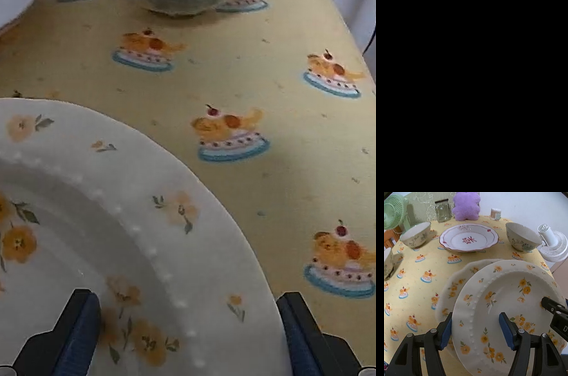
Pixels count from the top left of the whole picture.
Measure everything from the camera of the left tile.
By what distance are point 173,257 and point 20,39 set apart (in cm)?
20.9

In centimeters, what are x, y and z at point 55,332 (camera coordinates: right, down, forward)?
(-3.4, 3.6, 9.2)

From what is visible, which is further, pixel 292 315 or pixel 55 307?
pixel 55 307

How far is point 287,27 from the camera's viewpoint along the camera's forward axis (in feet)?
0.800

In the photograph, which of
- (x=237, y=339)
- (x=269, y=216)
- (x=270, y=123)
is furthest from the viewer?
(x=270, y=123)

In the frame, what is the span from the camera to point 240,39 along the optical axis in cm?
23.7

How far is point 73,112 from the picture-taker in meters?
0.127

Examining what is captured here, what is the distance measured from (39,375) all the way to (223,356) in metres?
0.046

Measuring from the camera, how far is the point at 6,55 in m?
0.232

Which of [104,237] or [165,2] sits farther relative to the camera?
[165,2]

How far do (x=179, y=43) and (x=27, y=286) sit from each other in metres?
0.171

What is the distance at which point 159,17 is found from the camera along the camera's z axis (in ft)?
0.801

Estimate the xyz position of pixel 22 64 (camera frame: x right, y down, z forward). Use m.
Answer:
(-0.104, -0.079, 0.228)

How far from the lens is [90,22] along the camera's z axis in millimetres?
242

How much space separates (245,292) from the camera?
10.2 cm

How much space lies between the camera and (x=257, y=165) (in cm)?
19.9

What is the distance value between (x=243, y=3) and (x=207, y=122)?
0.106 metres
